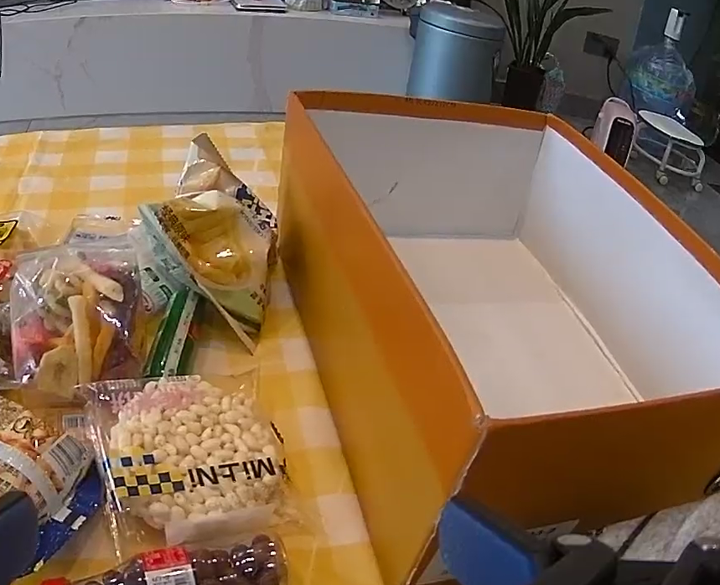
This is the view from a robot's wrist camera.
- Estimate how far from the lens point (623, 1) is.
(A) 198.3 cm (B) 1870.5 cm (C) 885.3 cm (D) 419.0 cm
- (A)
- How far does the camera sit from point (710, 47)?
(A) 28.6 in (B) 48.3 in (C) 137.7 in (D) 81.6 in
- (D)
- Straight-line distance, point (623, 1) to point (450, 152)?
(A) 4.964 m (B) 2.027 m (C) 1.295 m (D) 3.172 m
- (B)
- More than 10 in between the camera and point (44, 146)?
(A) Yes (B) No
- (A)
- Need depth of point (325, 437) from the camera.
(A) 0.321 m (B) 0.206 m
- (A)
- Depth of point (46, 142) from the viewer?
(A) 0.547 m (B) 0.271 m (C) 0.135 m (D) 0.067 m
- (A)
